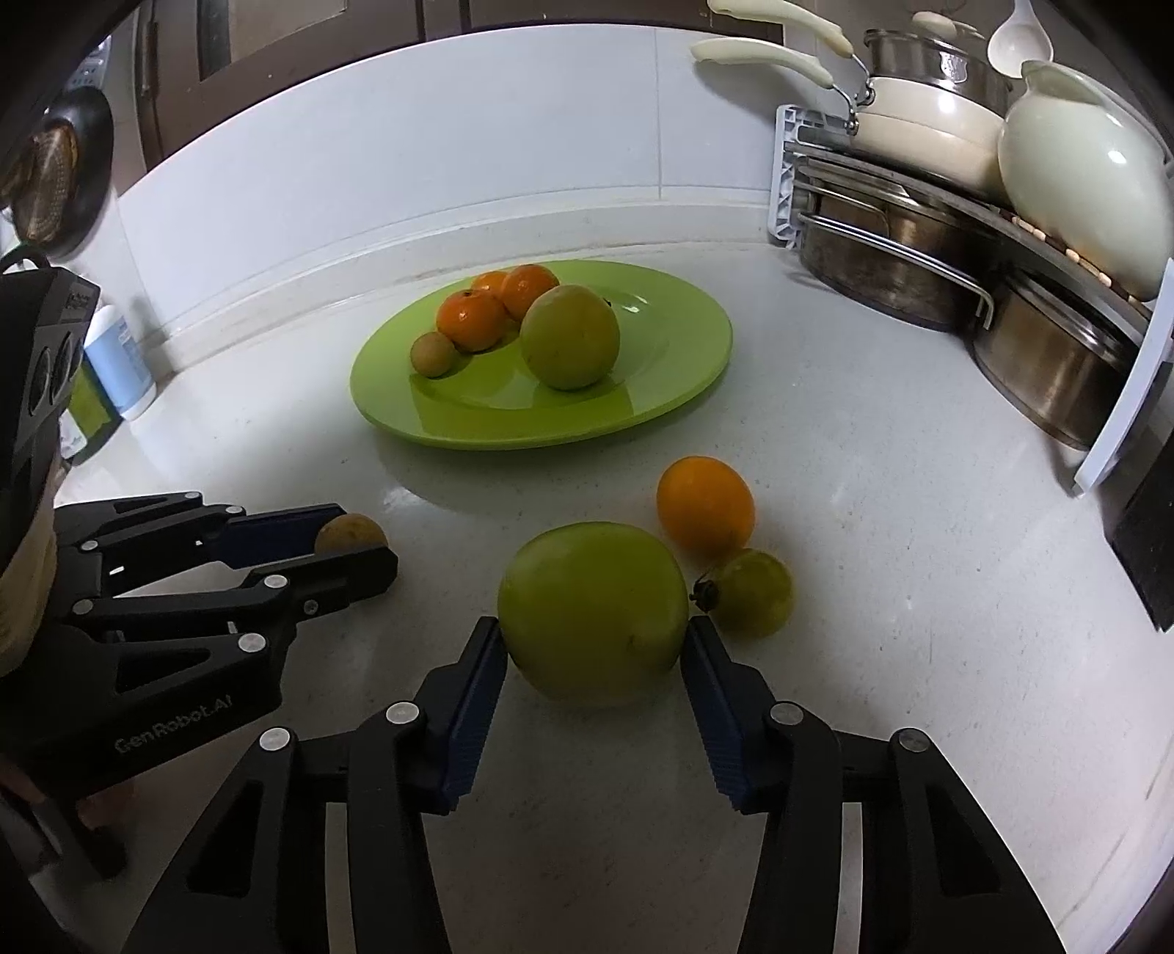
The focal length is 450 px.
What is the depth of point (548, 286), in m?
0.251
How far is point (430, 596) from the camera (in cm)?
15.2
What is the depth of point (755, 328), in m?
0.275
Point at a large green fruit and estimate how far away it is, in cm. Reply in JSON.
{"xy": [593, 601], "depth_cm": 9.7}
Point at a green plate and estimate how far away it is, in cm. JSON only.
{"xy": [674, 332], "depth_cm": 24.4}
